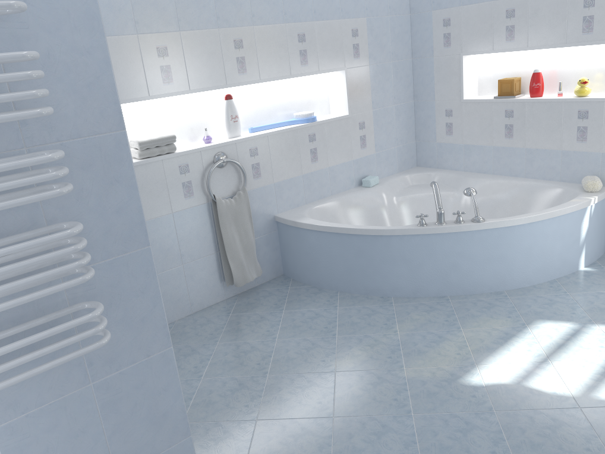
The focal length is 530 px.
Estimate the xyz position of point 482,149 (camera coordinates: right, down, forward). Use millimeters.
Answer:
(1367, -586, 3994)

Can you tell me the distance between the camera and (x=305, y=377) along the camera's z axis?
254 cm

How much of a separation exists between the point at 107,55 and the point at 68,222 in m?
0.44

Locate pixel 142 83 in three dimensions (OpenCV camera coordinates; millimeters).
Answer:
(-870, -784, 2875)

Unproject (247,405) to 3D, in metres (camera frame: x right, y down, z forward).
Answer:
(-0.25, 0.81, 2.38)

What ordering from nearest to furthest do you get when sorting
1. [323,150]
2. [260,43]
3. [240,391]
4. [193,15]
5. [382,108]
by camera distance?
[240,391] → [193,15] → [260,43] → [323,150] → [382,108]

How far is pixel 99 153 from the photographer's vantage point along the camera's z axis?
1382mm

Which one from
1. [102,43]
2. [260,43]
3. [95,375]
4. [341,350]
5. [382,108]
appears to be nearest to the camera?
[102,43]

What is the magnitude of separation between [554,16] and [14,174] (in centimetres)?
332

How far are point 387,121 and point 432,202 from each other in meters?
0.74

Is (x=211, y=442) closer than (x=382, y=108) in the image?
Yes

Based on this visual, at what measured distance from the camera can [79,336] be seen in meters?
1.29

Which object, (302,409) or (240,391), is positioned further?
(240,391)

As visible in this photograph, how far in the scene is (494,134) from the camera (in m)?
3.88

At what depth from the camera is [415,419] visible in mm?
2173

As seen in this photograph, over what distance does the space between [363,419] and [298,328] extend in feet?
2.87

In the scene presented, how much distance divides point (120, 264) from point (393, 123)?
3.17 meters

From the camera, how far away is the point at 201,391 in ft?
8.29

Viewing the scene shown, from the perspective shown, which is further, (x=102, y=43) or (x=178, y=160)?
(x=178, y=160)

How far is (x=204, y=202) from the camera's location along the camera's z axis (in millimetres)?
3246

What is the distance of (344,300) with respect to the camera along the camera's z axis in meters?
3.26

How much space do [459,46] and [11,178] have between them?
3469mm

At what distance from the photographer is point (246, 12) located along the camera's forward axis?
10.5ft
